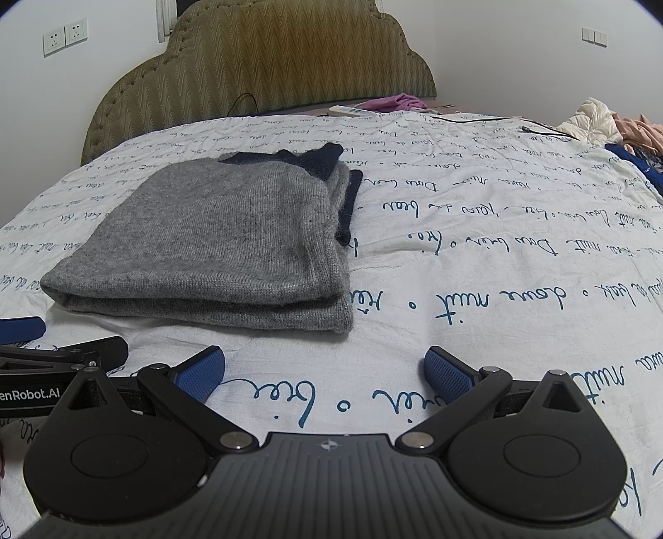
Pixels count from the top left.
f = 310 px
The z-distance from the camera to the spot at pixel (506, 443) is 5.1 centimetres.
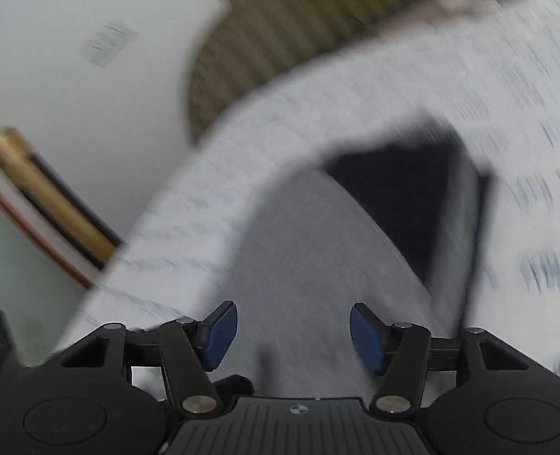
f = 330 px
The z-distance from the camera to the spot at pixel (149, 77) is 94.8 centimetres.
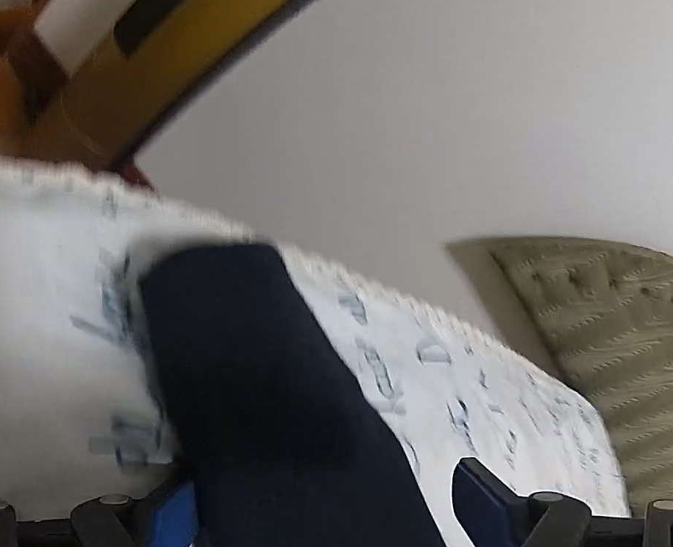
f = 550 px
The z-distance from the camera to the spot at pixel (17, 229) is 11.4 centimetres.
